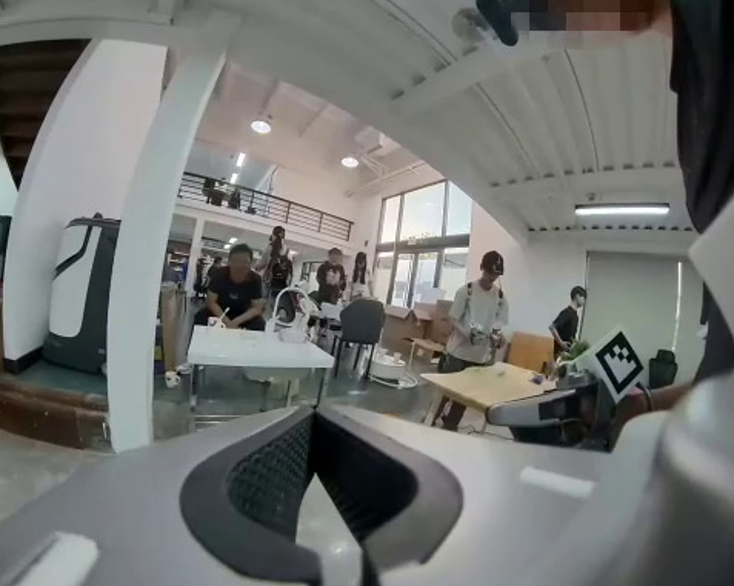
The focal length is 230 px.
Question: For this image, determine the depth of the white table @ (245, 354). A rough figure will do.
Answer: approximately 0.91 m

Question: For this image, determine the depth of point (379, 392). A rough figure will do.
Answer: approximately 2.21 m

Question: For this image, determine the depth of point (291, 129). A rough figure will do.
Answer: approximately 6.12 m

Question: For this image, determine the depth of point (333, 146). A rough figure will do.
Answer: approximately 6.95 m

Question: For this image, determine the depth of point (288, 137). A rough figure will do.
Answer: approximately 6.22 m

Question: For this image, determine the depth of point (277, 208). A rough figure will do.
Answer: approximately 6.72 m

